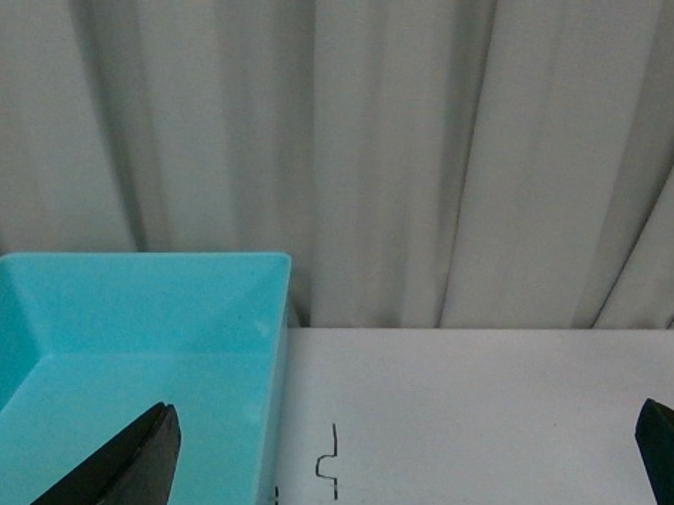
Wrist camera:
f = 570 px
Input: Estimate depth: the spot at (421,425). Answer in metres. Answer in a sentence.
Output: In camera coordinates, the spot at (421,425) has a depth of 0.441 m.
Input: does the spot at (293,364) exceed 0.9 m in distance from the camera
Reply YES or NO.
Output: NO
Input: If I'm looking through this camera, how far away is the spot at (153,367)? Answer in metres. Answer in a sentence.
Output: The range from the camera to the spot at (153,367) is 0.491 m.
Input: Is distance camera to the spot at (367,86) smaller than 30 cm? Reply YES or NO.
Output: NO
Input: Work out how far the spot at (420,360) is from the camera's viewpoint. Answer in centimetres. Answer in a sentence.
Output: The camera is separated from the spot at (420,360) by 51.1 cm.
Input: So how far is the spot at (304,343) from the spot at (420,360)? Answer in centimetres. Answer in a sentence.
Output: Measured point to point, the spot at (304,343) and the spot at (420,360) are 10.8 cm apart.
